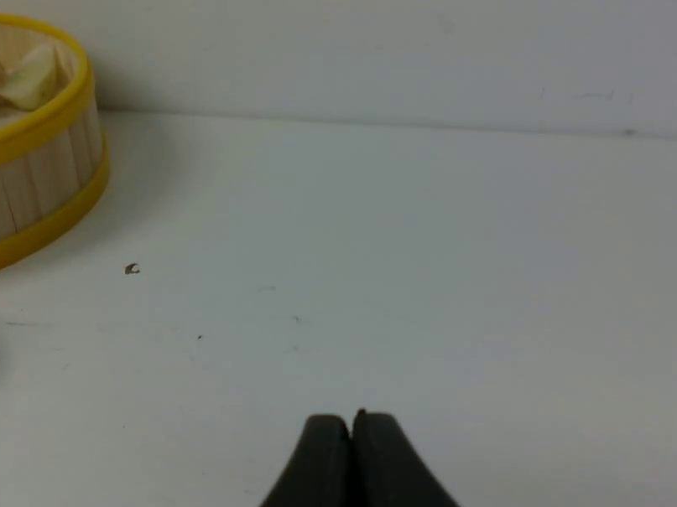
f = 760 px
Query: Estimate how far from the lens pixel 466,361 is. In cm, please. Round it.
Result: around 36 centimeters
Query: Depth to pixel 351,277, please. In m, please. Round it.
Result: around 0.41 meters
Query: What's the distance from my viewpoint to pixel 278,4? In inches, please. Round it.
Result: around 21 inches
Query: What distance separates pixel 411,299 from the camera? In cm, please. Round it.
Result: around 40 centimeters
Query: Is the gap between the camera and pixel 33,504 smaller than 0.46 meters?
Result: yes
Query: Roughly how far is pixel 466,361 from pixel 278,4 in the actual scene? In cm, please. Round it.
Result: around 30 centimeters
